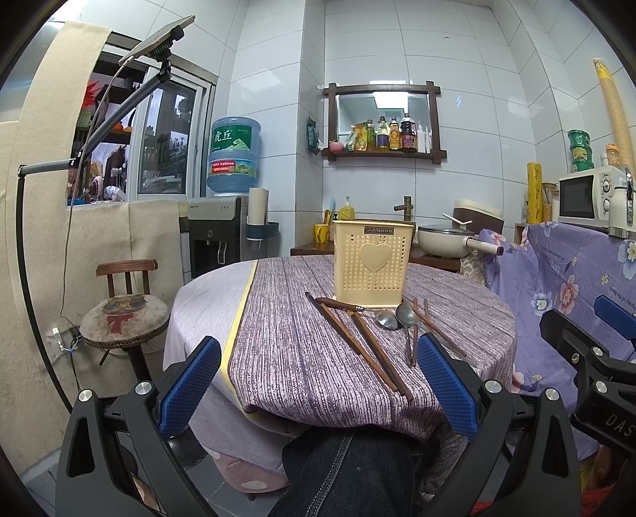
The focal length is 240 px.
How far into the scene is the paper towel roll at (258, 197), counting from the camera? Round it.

102cm.

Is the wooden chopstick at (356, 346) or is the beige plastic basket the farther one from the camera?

The beige plastic basket.

